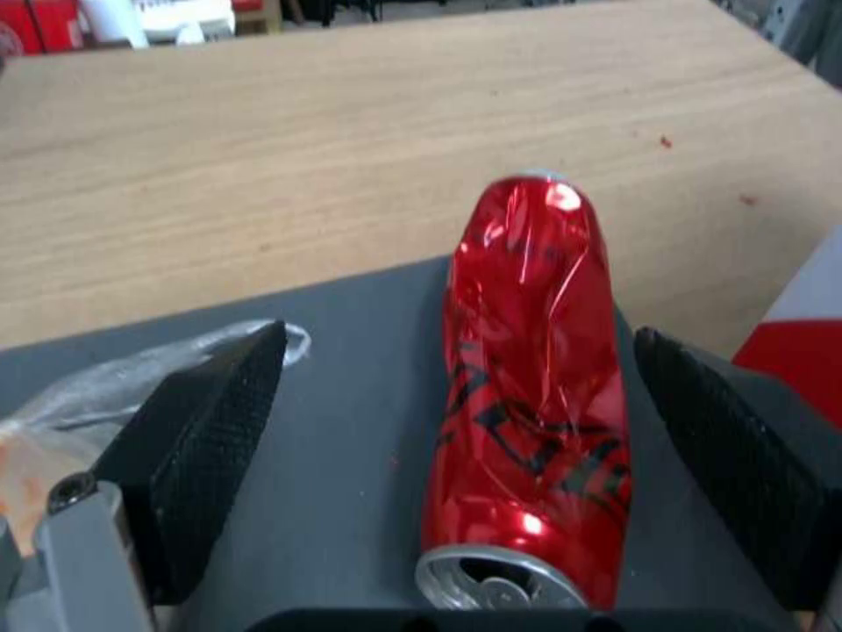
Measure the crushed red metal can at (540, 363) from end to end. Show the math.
Physical size: about 12.1 cm
Endpoints: (523, 550), (558, 179)
Size in pixels = sqrt((558 - 523)^2 + (550 - 179)^2) = 373 px
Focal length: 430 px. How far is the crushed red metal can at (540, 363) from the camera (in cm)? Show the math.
Depth = focal length * physical size / size in pixels = 430 * 12.1 / 373 = 13.9 cm
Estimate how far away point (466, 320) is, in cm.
16.1
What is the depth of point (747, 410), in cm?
8.2
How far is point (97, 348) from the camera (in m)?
0.197
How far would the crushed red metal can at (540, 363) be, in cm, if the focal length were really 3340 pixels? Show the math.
Depth = focal length * physical size / size in pixels = 3340 * 12.1 / 373 = 108.3 cm
